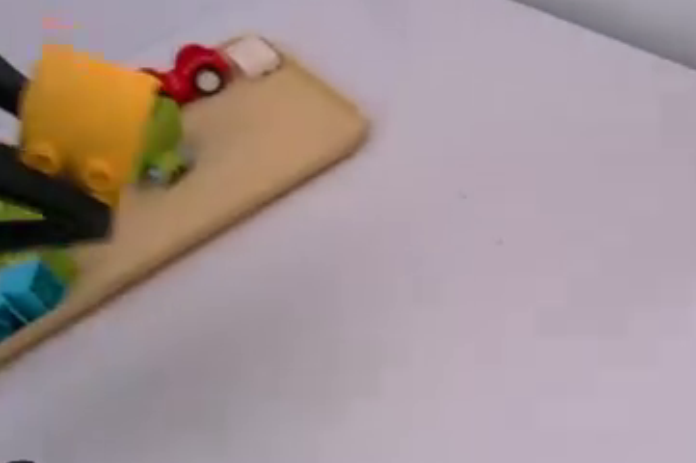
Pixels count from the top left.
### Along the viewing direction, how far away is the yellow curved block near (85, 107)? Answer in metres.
0.210 m

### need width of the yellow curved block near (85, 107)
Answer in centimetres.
3.4 cm

